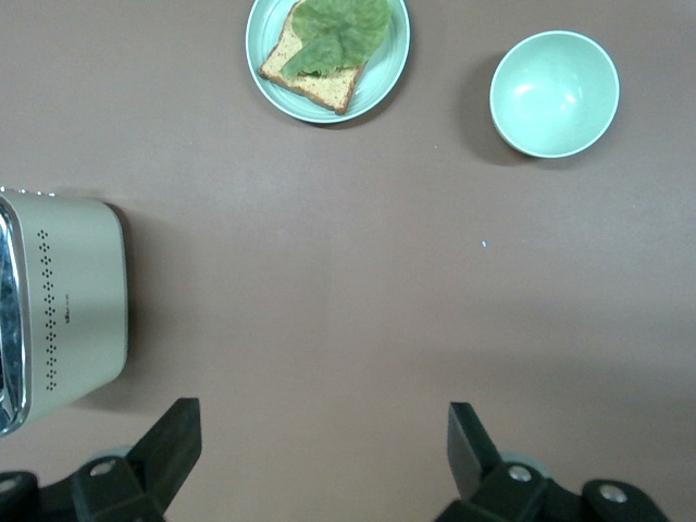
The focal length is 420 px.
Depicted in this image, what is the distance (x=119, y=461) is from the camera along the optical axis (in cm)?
11.1

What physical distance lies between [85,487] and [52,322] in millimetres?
420

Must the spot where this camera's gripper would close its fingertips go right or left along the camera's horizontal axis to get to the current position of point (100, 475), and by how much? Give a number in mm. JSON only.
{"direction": "left", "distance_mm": 52}

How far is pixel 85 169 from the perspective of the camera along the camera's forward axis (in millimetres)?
569

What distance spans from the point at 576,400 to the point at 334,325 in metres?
0.320

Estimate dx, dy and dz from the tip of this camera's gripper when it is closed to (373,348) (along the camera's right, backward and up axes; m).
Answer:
(0.039, -0.383, -0.045)

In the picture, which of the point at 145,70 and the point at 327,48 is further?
the point at 145,70

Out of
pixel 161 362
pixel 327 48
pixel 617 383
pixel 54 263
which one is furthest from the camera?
pixel 161 362

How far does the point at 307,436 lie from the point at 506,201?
0.400 metres

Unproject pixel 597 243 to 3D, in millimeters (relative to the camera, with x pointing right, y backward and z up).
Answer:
(298, -507, 28)

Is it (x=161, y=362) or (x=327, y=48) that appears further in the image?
(x=161, y=362)

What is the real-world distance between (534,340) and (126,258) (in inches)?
21.59

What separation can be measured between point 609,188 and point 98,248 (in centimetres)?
62.0

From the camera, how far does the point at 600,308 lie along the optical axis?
0.513 meters

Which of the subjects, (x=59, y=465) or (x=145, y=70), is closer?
(x=145, y=70)

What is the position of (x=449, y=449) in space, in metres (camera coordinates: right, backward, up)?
(0.035, -0.149, -0.065)

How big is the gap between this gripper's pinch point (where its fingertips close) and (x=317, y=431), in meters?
0.433

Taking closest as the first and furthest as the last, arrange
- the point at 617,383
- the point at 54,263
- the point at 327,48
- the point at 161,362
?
the point at 54,263, the point at 327,48, the point at 617,383, the point at 161,362

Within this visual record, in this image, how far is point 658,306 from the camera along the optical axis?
1.659 ft

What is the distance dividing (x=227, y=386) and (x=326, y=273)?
8.19 inches

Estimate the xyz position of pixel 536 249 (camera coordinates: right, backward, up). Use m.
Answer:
(0.227, -0.516, 0.020)

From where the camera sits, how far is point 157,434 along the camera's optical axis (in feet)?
0.410

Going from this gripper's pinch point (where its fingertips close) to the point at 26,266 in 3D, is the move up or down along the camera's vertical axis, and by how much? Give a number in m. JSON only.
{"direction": "up", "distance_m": 0.061}

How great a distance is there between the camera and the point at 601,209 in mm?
504

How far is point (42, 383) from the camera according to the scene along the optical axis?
42.9 centimetres

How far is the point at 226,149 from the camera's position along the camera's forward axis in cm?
54.7

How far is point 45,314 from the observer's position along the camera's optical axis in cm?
42.9
